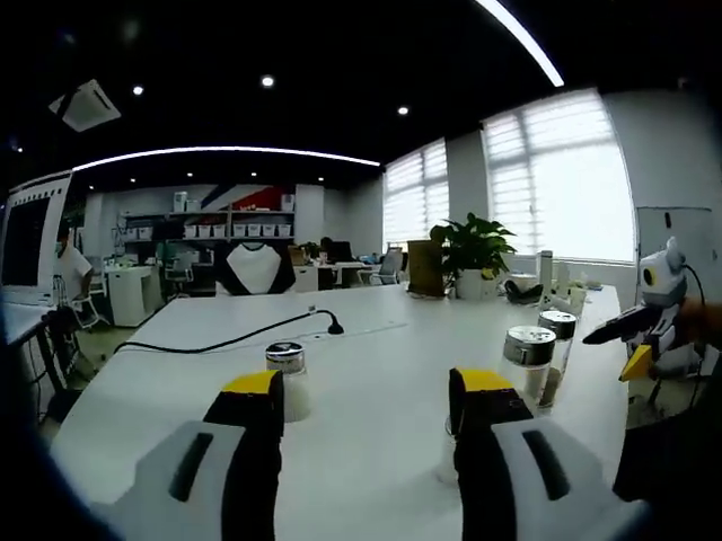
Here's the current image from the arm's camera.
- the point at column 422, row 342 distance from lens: 19.3 in
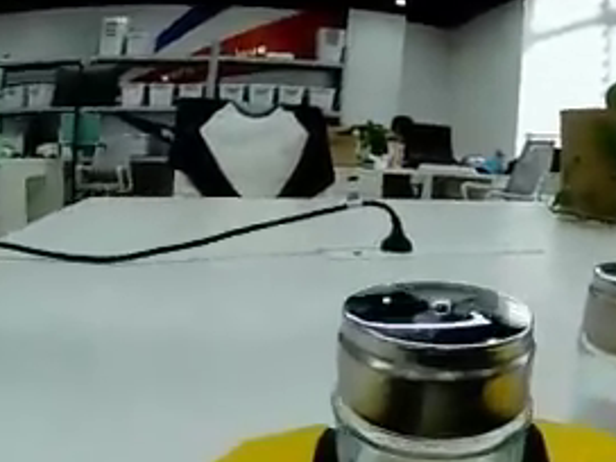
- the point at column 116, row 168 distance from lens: 183.6 in
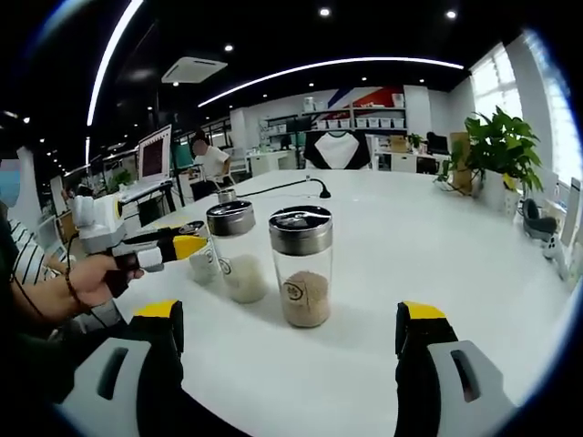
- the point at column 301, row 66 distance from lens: 115.5 in
